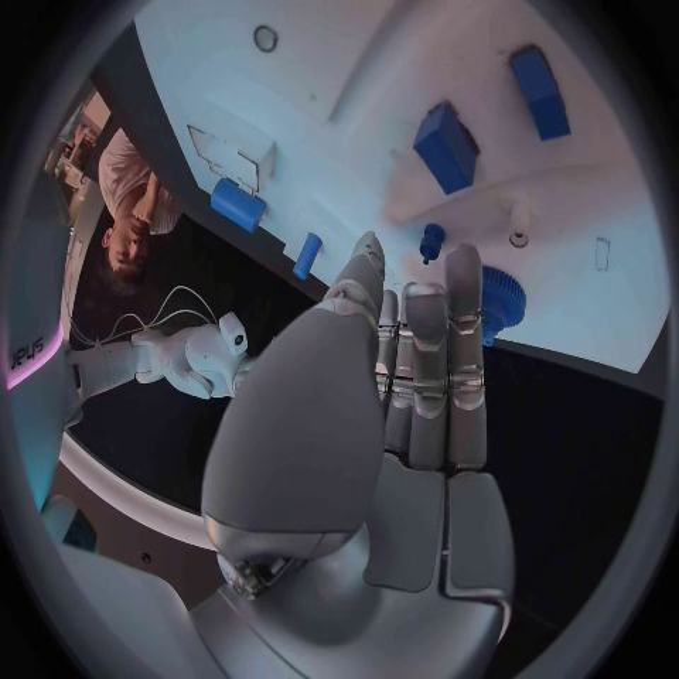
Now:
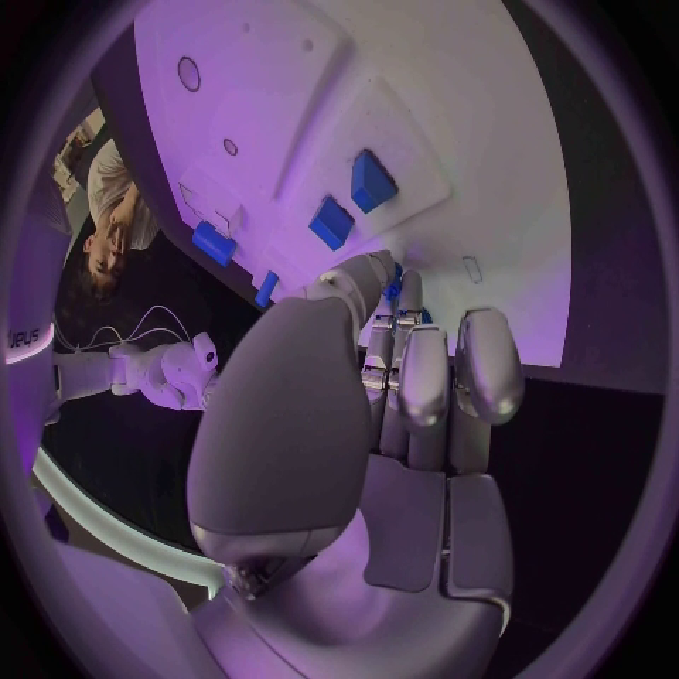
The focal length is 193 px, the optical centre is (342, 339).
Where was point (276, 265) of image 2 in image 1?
[320, 225]
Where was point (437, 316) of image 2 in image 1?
[533, 300]
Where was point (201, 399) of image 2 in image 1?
[231, 386]
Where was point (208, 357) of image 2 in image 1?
[237, 340]
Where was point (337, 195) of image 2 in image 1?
[457, 108]
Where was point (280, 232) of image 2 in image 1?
[332, 177]
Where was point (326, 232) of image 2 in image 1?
[444, 160]
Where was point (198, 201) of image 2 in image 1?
[214, 146]
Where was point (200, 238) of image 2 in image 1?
[219, 200]
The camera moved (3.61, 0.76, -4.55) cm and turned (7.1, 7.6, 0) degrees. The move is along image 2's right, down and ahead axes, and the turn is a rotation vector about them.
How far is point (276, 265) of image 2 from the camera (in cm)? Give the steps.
Match in image 1: (320, 225)
Lens distortion: too large to triangulate
Depth ≈ 21.2 cm
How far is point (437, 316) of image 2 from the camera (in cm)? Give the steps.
Match in image 1: (533, 300)
Lens distortion: too large to triangulate
Depth ≈ 15.9 cm
